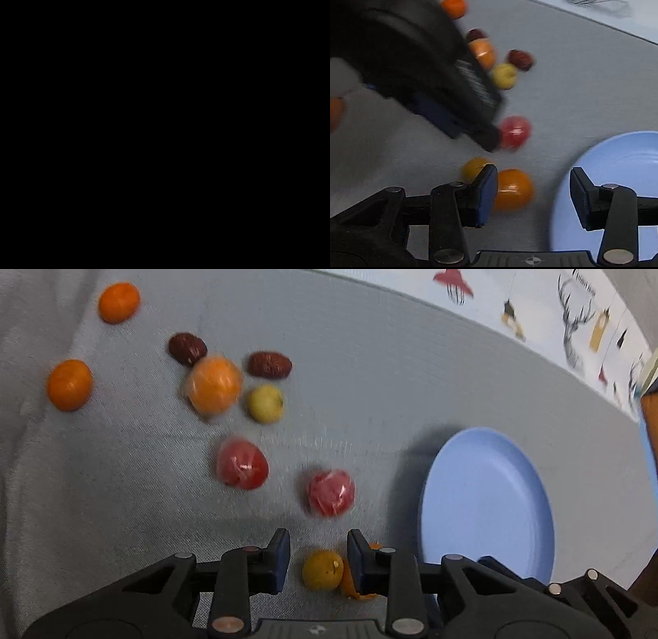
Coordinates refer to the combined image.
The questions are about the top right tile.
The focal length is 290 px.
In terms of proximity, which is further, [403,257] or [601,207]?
[601,207]

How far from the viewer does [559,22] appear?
0.400 m

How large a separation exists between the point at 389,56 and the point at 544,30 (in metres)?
0.320

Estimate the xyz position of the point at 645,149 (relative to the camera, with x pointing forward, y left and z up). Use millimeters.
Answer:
(250, -144, -18)

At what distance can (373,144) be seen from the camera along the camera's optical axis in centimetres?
28.3

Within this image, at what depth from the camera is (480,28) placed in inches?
15.39

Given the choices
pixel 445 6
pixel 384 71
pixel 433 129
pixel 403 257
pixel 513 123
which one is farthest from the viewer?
pixel 445 6

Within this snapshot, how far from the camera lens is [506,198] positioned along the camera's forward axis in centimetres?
22.0

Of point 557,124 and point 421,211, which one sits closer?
point 421,211

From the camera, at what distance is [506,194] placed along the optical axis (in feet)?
0.721

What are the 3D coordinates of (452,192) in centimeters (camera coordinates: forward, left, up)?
(9.9, 1.5, -2.1)

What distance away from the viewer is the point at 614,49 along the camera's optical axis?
363 millimetres

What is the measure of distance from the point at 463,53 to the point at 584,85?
24.3 centimetres

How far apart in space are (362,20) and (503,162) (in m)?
0.194

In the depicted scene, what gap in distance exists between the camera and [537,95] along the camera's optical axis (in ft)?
1.046

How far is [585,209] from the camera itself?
9.7cm

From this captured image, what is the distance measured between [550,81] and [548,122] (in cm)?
6.1

